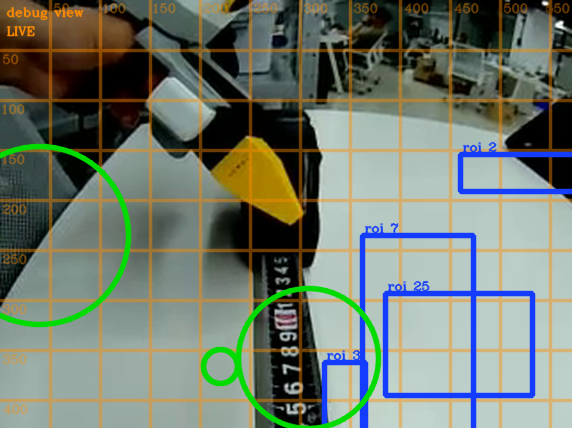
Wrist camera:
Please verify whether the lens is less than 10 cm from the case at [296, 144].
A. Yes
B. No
B
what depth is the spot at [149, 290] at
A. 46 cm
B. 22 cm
B
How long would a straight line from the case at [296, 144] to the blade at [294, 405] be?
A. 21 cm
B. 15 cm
B
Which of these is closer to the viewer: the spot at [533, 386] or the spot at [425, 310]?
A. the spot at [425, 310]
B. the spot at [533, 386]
B
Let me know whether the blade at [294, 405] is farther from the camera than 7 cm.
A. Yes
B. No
A
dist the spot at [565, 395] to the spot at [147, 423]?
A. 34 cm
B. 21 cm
B
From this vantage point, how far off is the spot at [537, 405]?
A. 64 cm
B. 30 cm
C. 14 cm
C
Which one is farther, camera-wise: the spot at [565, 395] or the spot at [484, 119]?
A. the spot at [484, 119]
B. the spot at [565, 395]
A
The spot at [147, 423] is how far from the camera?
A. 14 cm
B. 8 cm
A
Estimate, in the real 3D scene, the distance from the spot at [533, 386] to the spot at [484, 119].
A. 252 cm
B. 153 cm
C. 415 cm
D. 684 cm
C
